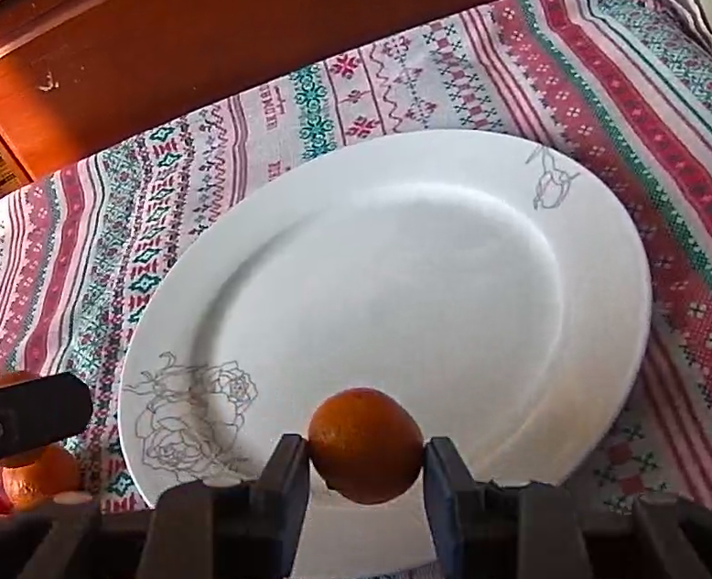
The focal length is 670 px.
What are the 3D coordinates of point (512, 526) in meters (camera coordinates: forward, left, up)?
(0.093, -0.023, -0.034)

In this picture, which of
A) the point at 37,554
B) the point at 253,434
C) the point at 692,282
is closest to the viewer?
the point at 37,554

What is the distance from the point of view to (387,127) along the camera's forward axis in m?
0.340

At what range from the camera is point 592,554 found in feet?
0.279

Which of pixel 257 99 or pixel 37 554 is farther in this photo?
pixel 257 99

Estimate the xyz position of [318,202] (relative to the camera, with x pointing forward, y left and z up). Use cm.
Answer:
(30.1, 1.6, 3.8)

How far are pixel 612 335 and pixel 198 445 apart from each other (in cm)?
14.3

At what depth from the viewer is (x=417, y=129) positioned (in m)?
0.330

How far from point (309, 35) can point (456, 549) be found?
0.344 meters

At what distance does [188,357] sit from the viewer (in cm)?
26.4

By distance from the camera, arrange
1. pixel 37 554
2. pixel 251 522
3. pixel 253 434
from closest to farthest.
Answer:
pixel 37 554
pixel 251 522
pixel 253 434

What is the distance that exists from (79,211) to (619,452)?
1.106 ft

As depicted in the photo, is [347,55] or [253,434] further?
[347,55]

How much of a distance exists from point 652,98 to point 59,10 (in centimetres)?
33.0

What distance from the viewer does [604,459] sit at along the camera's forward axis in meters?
0.185

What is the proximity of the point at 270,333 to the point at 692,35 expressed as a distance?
276 mm

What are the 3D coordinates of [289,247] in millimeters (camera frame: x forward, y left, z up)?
(294, 29, 18)

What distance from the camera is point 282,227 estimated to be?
30.0cm

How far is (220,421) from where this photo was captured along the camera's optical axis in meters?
0.240

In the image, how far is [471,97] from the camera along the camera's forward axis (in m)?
0.331

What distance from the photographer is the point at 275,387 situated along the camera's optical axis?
0.244 meters

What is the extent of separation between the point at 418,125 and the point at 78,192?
216 mm
